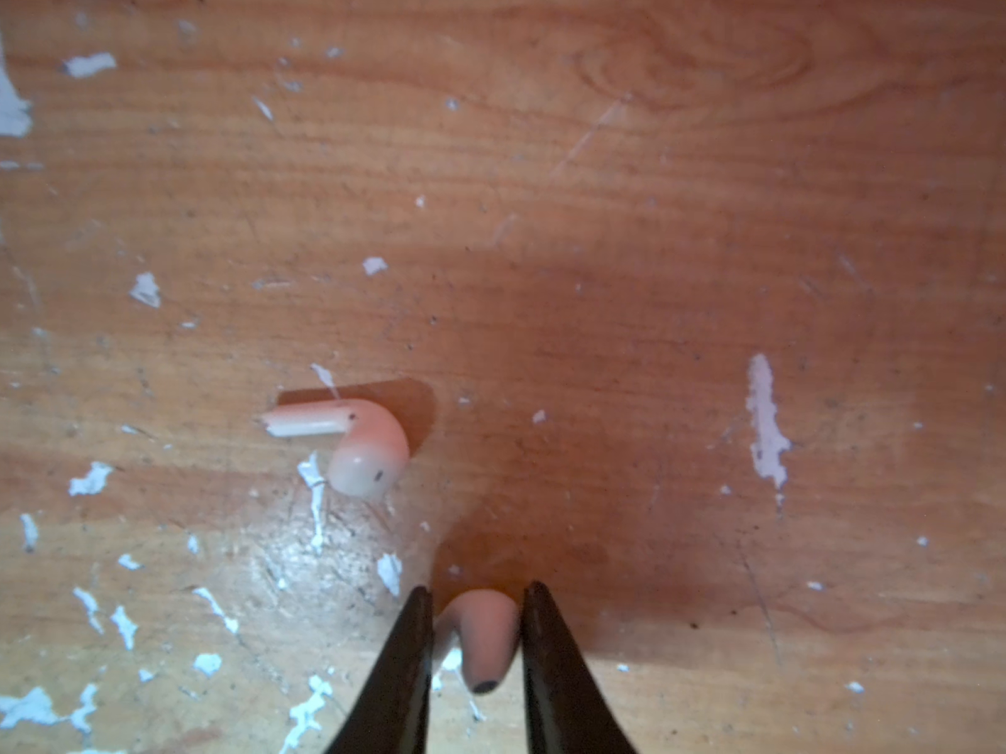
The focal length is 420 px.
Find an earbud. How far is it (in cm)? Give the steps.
Position in the image: (478, 616)
Endpoints: (444, 609), (512, 661)
Span in the image = sqrt((512 - 444)**2 + (661 - 609)**2) = 86 px
True span ~ 1.9 cm
Depth = focal length * true span / span in the image = 420 * 1.9 / 86 = 9.3 cm
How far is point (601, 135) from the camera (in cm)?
8.8
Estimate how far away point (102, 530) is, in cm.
10.1
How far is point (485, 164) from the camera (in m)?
0.089
